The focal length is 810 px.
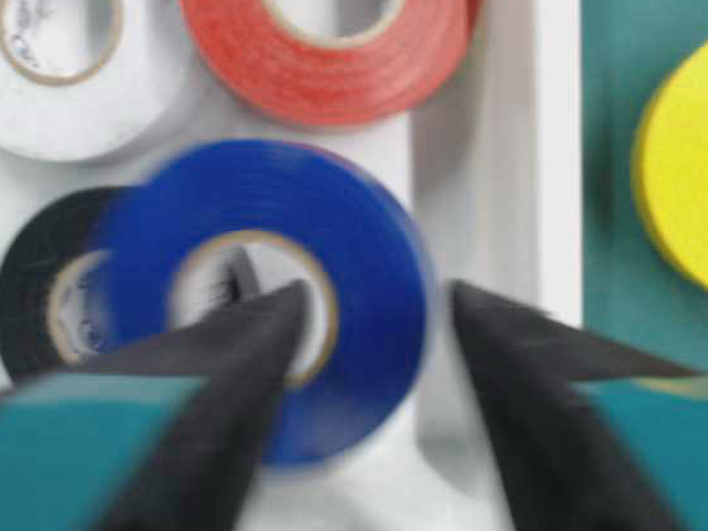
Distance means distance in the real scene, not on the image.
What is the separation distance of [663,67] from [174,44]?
0.128m

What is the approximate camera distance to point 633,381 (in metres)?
0.102

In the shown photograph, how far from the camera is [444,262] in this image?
0.732 feet

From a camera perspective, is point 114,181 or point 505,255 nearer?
point 505,255

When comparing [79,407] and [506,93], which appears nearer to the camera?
[79,407]

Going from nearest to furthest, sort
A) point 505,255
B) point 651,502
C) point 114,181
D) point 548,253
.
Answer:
point 651,502 < point 548,253 < point 505,255 < point 114,181

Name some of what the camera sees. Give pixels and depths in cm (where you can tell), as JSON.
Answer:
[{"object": "blue tape", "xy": [371, 239]}, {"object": "black roll", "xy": [32, 312], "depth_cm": 21.8}]

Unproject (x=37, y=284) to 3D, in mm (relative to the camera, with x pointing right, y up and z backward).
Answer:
(-85, -5, -217)

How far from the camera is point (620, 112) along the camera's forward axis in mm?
217

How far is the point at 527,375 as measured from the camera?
0.110 m

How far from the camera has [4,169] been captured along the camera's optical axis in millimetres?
236

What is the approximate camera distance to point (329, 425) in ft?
0.487

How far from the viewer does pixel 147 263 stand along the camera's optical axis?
0.149 m

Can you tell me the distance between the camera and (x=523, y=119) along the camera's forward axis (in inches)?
7.36

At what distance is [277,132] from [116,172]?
0.048 meters

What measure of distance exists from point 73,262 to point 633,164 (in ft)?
0.496

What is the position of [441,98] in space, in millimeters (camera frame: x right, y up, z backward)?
(24, 45, -220)

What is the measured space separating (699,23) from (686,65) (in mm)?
24
